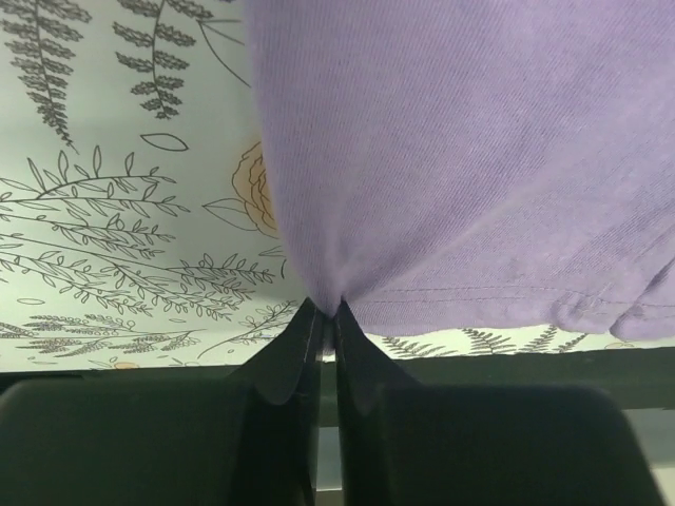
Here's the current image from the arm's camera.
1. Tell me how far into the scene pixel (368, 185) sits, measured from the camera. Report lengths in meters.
Roughly 0.10 meters from the viewpoint.
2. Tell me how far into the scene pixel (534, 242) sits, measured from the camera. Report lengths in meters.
Roughly 0.13 meters from the viewpoint.
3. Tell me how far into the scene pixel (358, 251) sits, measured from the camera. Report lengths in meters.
Roughly 0.12 meters from the viewpoint.
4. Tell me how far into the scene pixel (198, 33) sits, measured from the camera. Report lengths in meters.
Roughly 0.07 meters from the viewpoint.
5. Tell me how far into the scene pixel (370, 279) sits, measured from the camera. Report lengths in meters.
Roughly 0.13 meters from the viewpoint.
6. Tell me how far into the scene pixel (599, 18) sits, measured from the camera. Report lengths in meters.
Roughly 0.07 meters from the viewpoint.
